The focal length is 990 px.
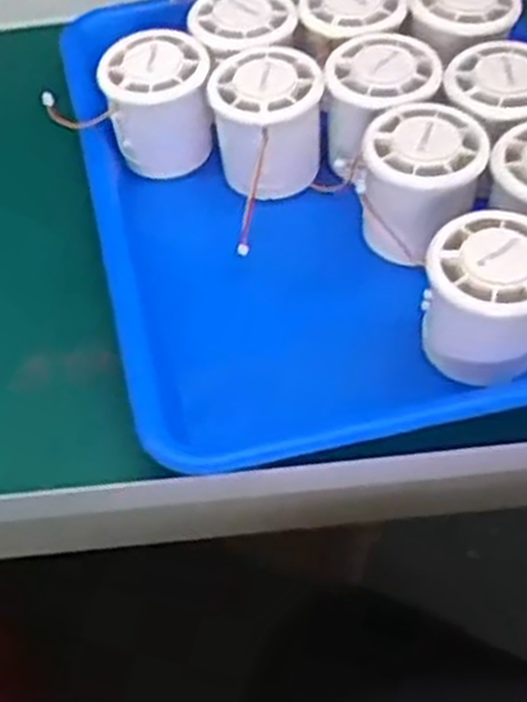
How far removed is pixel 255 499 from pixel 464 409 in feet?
0.331

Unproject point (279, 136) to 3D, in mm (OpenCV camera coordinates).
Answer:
(7, -104, 490)

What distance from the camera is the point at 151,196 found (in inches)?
20.99

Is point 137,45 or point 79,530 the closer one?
point 79,530

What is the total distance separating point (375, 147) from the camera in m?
0.462

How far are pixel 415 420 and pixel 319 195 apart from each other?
0.534 feet

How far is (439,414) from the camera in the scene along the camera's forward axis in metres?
0.408

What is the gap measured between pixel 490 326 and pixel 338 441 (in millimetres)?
77

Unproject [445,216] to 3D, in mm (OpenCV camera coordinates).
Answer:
(82, -61, 459)

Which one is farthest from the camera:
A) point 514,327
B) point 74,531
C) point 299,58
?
point 299,58

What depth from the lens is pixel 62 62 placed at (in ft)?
1.901

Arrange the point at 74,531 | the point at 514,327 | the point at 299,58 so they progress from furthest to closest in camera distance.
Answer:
the point at 299,58, the point at 74,531, the point at 514,327

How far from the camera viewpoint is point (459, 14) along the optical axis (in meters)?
0.521

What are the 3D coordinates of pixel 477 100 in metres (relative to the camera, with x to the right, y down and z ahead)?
(0.100, -0.117, 0.479)

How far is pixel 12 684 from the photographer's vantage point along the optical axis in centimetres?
95.9

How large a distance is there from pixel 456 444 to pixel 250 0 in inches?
10.47

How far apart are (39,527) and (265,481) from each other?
107 millimetres

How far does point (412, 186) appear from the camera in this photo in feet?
1.471

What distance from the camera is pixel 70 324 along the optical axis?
517 mm

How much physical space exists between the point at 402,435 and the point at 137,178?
0.723 feet

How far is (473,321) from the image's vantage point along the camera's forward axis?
1.345ft

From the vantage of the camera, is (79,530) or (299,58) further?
(299,58)

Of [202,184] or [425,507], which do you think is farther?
[202,184]
